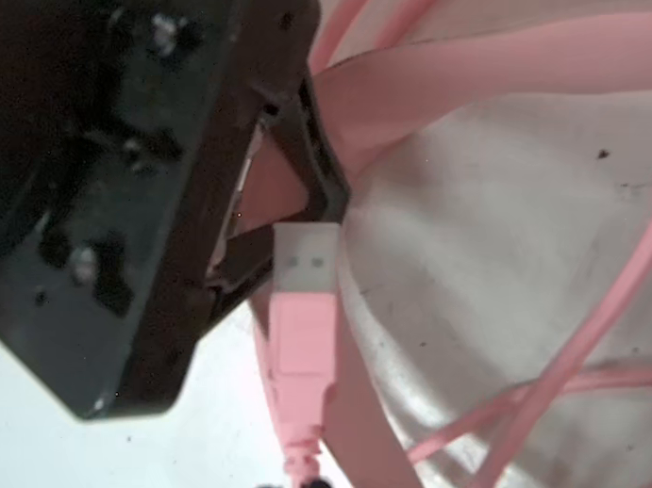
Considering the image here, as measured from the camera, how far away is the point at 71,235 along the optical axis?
90mm

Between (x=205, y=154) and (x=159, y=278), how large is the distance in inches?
0.63

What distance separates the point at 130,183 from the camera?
0.279ft

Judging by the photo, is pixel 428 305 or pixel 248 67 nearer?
pixel 248 67

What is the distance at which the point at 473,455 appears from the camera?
185mm

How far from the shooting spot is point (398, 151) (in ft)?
0.630

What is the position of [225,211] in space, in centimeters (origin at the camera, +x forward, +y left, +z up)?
(8.8, 1.4, 0.5)

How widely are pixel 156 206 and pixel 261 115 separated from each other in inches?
0.76

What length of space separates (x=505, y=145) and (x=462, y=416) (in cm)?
7.2

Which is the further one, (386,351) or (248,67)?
(386,351)

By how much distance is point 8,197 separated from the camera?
8.8 centimetres

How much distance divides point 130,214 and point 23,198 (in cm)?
1.8

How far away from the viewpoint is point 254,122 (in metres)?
0.087

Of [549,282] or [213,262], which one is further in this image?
[549,282]

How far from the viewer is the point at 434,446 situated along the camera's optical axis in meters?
0.188

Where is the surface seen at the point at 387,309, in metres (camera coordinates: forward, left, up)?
(0.195, -0.017, -0.017)

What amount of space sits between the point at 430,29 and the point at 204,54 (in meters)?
0.123

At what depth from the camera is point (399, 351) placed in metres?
0.193

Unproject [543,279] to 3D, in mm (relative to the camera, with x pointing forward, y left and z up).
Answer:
(177, -57, -8)

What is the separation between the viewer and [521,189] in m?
0.178
